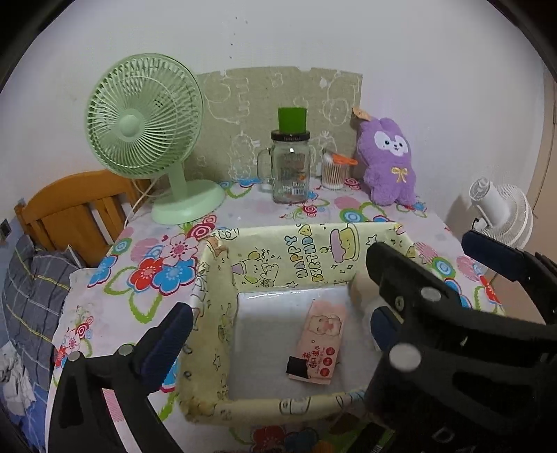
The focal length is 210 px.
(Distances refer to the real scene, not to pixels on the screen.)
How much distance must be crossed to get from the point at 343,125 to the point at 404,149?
160 millimetres

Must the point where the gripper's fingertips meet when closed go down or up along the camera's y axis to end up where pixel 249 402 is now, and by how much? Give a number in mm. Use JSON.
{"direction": "down", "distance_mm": 48}

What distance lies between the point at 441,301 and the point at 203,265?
0.156 meters

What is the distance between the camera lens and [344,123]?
44.7 cm

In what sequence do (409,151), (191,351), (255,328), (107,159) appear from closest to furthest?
(191,351)
(255,328)
(107,159)
(409,151)

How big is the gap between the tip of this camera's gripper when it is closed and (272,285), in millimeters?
104

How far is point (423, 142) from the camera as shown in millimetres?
466

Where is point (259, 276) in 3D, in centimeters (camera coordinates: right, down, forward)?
(-2.2, 3.4, 22.4)

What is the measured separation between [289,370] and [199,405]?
11.0 centimetres

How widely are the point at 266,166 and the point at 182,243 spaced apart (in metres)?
0.280

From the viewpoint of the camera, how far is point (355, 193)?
0.460m

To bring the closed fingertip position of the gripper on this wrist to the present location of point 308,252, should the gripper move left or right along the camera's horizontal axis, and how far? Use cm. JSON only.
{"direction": "right", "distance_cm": 2.8}

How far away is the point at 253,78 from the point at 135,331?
1.712 feet

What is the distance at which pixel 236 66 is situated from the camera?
1.138 feet

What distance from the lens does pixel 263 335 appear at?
21.0 centimetres

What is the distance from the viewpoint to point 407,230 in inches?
13.95

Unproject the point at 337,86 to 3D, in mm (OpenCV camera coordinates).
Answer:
(133, -365, 387)

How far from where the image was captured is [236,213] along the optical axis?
1.332ft

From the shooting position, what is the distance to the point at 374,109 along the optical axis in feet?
1.378

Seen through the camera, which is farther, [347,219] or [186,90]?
[347,219]

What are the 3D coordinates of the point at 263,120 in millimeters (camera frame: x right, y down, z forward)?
(-41, -288, 440)

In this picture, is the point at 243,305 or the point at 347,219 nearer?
the point at 243,305

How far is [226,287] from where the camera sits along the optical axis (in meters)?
0.203

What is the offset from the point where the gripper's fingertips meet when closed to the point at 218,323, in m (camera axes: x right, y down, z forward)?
(-0.051, 0.031, 0.031)

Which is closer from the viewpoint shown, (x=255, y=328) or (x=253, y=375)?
(x=253, y=375)

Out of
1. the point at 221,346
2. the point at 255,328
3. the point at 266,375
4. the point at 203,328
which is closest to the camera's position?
the point at 203,328

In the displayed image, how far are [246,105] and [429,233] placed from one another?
1.567 feet
